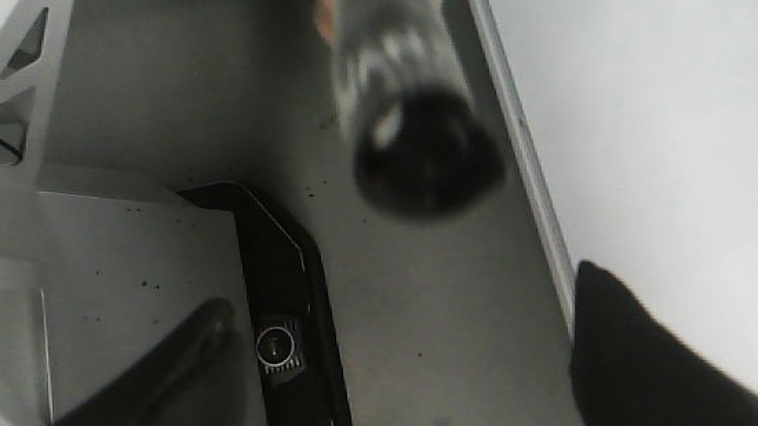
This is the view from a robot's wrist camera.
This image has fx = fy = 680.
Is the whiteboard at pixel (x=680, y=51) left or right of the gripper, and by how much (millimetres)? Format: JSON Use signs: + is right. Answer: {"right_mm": 143}
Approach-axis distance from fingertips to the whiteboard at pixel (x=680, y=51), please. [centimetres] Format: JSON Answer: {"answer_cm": 26.1}
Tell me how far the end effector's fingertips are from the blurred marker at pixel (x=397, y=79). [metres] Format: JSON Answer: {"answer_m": 0.047}
